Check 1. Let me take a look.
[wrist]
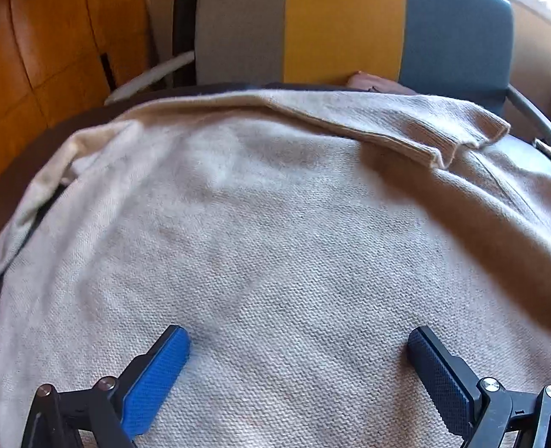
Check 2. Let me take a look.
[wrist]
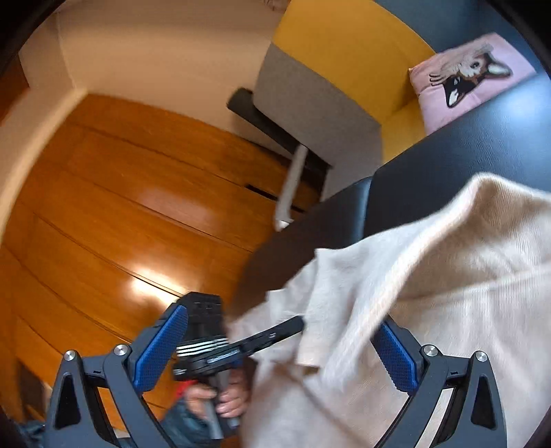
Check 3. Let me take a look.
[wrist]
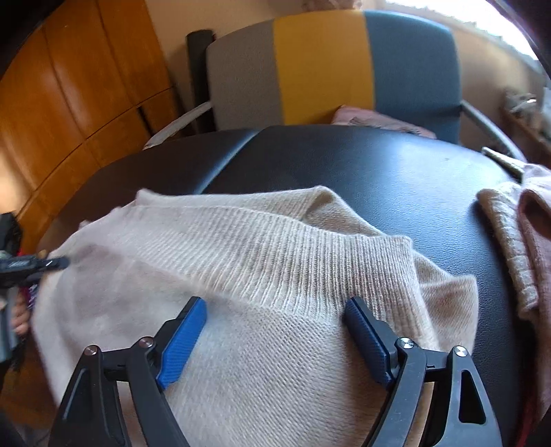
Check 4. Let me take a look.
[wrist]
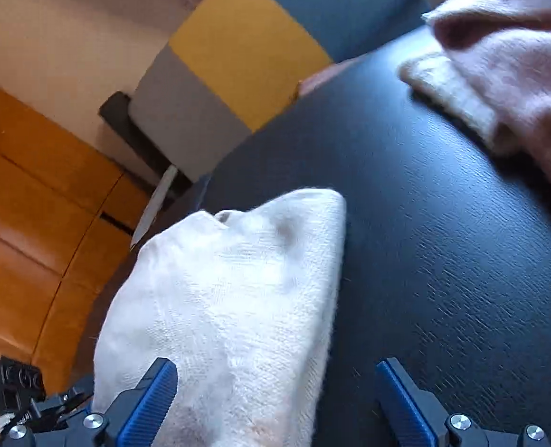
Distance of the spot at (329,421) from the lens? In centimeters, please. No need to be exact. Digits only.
11

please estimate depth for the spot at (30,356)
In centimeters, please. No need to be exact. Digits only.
82

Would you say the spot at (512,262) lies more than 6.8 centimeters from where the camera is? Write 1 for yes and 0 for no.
1

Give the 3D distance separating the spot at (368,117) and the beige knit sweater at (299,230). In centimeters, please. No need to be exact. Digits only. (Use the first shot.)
13

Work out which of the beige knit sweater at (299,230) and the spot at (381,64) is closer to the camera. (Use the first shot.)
beige knit sweater at (299,230)

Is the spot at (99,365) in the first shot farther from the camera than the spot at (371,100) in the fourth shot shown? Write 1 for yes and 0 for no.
0

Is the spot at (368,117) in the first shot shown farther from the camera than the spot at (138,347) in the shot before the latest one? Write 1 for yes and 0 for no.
1

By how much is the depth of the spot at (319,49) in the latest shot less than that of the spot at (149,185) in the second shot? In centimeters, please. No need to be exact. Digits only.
32

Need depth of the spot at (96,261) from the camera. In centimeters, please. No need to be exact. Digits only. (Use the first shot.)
14

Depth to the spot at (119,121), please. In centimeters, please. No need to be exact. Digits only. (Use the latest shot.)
115

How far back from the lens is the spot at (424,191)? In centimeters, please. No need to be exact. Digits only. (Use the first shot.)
15

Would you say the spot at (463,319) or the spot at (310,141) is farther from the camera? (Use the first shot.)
spot at (310,141)

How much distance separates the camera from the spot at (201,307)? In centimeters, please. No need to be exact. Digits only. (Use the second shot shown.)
29

